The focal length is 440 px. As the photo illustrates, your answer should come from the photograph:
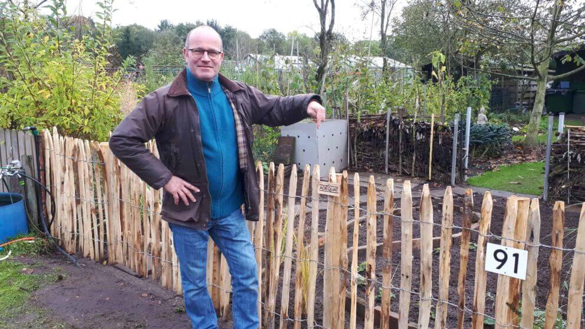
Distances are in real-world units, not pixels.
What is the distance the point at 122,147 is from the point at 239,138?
616mm

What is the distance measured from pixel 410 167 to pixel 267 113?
5.30m

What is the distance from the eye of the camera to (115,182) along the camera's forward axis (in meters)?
3.80

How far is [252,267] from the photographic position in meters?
2.57

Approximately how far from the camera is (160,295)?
3.53 meters

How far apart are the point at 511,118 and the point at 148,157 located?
50.1 feet

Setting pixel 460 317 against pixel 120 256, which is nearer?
pixel 460 317

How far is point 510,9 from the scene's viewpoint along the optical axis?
9.23 meters

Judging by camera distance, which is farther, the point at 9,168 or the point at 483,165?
the point at 483,165

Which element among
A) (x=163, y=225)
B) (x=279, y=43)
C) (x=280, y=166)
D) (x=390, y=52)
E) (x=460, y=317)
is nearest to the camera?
(x=460, y=317)

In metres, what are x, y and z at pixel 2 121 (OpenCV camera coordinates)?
(-3.21, -0.47, 4.88)

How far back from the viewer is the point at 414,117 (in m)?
7.72

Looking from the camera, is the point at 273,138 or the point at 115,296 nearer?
the point at 115,296

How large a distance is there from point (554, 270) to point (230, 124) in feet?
5.69

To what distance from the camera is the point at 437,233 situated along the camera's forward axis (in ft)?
15.7

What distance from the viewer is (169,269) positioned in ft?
11.7

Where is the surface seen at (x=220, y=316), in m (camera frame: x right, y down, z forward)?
(-0.52, 1.11, 3.21)

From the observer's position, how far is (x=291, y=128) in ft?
25.5

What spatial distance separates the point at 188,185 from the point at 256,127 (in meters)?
6.16

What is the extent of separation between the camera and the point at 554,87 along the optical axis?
16594 millimetres

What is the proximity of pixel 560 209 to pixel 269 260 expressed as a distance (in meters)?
1.75

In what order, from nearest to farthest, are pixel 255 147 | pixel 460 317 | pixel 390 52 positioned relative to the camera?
pixel 460 317 → pixel 255 147 → pixel 390 52

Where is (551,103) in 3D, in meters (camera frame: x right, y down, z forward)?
(9.49, -2.23, 16.11)
